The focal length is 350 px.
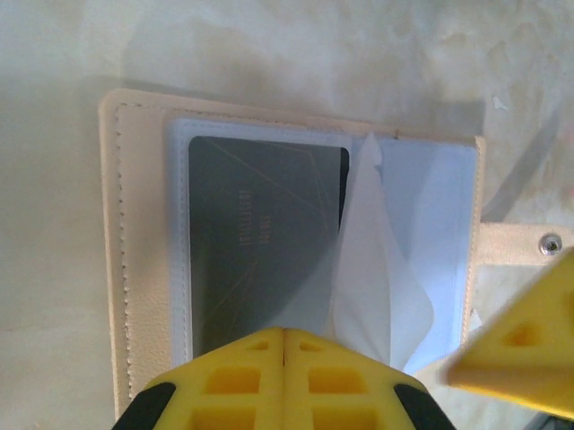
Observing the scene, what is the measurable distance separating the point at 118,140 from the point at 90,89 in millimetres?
13

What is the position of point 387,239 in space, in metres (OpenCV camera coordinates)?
(0.038, 0.008, 0.127)

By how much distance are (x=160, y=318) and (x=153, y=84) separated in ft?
0.20

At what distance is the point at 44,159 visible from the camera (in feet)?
0.25

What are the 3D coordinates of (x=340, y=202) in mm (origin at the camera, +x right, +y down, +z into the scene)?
(19, -5, 114)

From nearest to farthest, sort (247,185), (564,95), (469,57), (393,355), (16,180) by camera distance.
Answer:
(16,180) → (247,185) → (393,355) → (469,57) → (564,95)

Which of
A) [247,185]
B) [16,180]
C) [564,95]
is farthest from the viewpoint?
[564,95]

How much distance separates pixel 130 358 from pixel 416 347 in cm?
10.9

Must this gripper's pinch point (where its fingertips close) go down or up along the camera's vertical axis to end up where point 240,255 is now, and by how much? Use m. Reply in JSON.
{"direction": "up", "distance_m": 0.024}

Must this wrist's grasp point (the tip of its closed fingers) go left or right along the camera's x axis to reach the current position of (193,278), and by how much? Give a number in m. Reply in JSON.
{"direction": "left", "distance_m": 0.024}

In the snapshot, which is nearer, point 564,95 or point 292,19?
point 292,19

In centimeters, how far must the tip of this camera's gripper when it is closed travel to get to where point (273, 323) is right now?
1.0

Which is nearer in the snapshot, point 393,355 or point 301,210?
point 301,210

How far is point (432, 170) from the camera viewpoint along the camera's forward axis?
0.460ft

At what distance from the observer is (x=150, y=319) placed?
9.2cm

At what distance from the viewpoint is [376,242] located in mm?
123

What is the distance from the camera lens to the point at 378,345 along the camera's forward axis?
0.412 feet

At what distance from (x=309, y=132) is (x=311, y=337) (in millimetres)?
62

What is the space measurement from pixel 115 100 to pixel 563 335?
0.347 feet

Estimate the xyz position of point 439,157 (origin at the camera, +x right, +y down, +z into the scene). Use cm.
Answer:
(6.4, -2.5, 14.2)

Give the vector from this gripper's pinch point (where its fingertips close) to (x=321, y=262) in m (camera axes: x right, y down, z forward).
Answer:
(0.012, -0.020, 0.017)

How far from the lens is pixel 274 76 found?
106 millimetres

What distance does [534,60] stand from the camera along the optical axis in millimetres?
200

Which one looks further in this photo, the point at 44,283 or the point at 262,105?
the point at 262,105

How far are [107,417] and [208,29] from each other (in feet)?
0.34

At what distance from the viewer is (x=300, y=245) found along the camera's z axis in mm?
106

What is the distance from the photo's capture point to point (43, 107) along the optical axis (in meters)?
0.07
